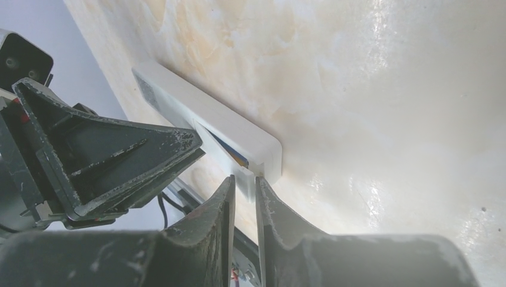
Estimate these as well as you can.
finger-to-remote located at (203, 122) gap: 0.04 meters
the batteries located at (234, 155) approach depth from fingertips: 0.01 meters
